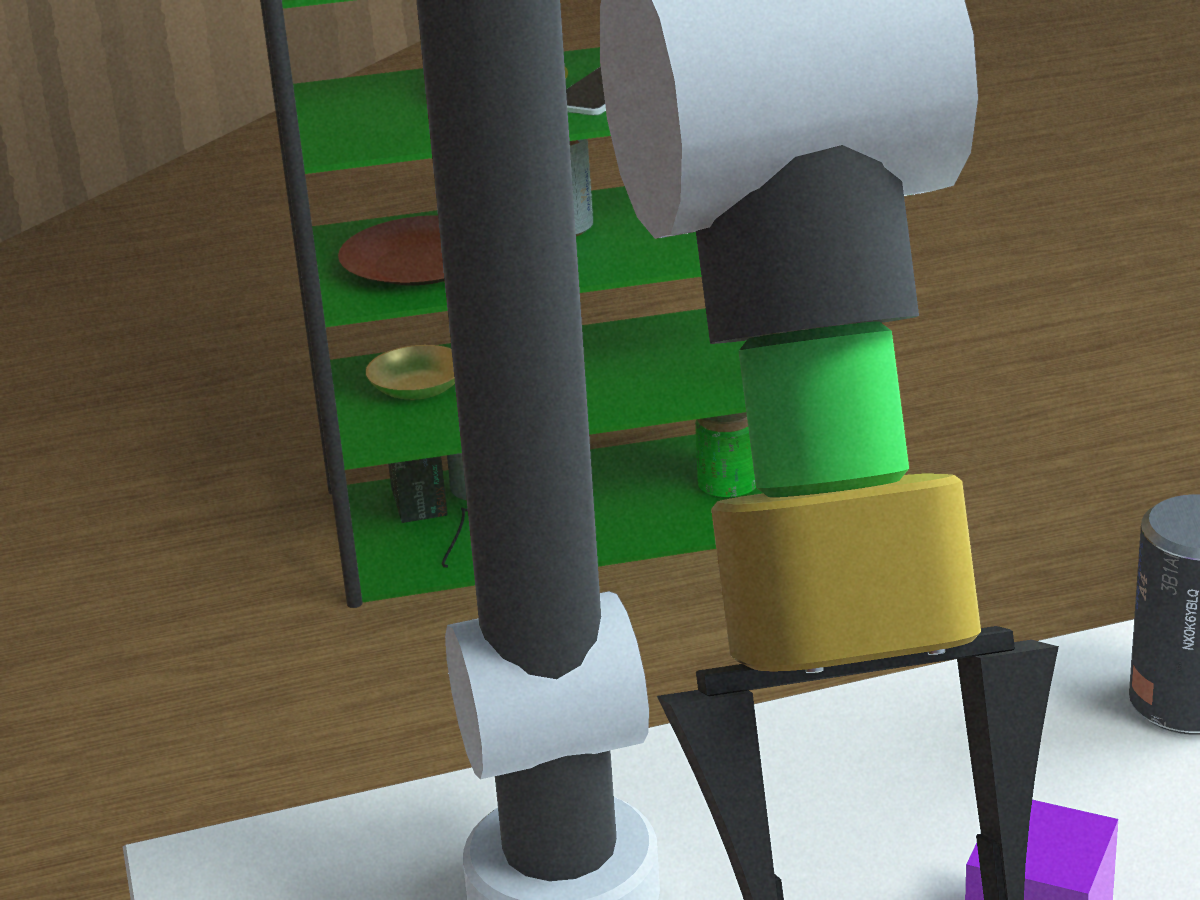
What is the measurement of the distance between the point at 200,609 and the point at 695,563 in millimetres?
623

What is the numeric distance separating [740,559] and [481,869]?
1.825ft

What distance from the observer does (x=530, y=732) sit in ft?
3.373

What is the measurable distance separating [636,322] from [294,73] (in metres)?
1.672

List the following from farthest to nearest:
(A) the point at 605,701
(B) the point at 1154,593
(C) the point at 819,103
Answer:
(B) the point at 1154,593
(A) the point at 605,701
(C) the point at 819,103

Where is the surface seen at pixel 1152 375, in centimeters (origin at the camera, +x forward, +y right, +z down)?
(311.0, 79.0, -10.7)

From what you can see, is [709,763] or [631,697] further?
[631,697]

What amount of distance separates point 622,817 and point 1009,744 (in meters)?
0.550

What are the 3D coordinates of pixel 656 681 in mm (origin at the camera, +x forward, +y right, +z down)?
(2522, 66, 269)

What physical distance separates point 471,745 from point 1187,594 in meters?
0.401

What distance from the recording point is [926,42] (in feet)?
1.866

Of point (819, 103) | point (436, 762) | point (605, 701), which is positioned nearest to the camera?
point (819, 103)

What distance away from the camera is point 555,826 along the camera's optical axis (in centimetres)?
107.1

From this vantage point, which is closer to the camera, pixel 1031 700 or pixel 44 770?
pixel 1031 700

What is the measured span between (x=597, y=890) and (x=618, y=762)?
0.154 m

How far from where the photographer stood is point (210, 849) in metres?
1.181

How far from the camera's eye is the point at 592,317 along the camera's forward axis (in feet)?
11.119

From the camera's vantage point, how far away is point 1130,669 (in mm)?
1276

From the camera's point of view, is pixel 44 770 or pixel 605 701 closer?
pixel 605 701

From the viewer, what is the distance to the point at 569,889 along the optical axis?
108.1 centimetres

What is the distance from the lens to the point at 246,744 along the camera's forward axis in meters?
2.462

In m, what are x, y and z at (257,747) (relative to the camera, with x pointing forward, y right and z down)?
(2.456, -0.387, 0.336)

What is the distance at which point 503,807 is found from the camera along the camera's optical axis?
1083mm
